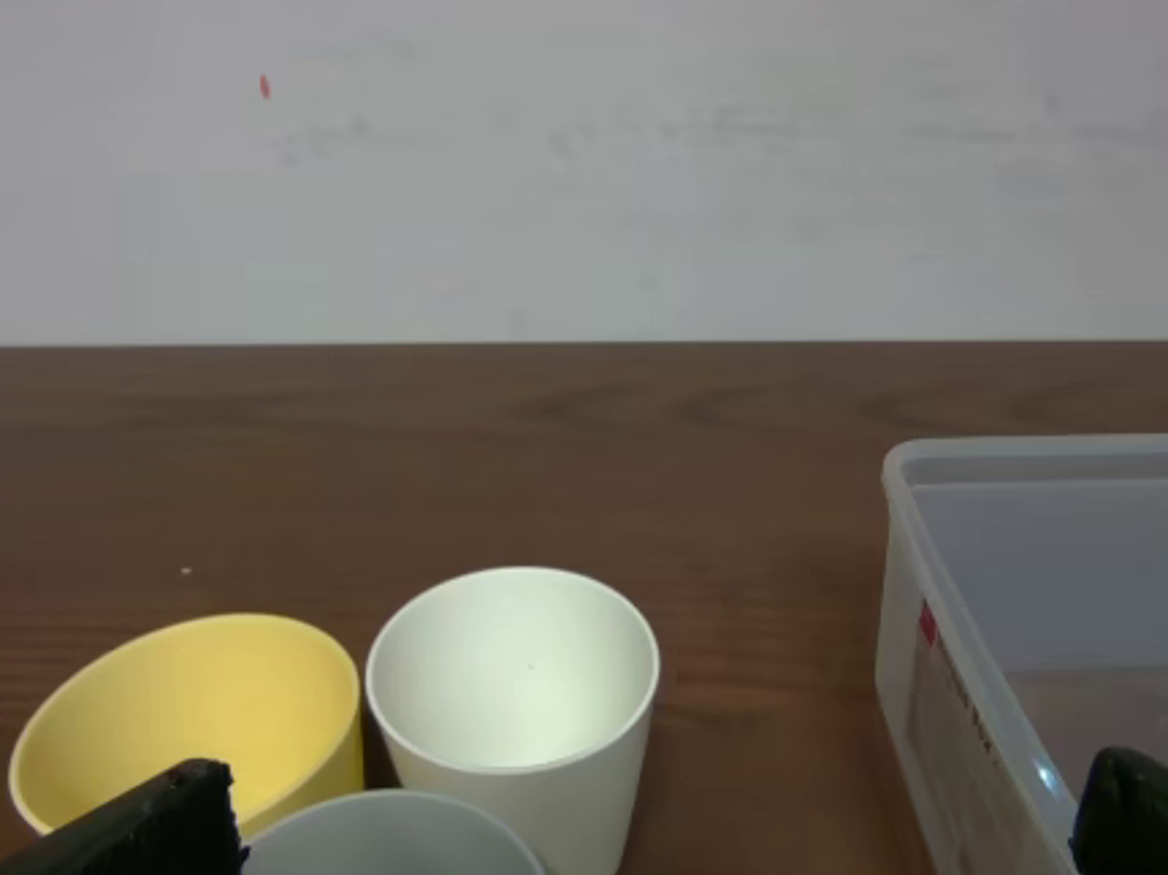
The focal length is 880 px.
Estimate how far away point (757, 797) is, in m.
0.297
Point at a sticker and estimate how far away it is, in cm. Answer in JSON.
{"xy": [979, 808], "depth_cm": 22.3}
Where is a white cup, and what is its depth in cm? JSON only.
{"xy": [510, 681], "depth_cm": 27.8}
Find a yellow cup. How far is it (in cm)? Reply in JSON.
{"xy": [228, 689], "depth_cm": 25.2}
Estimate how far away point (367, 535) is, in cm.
42.2
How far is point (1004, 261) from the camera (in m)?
0.576
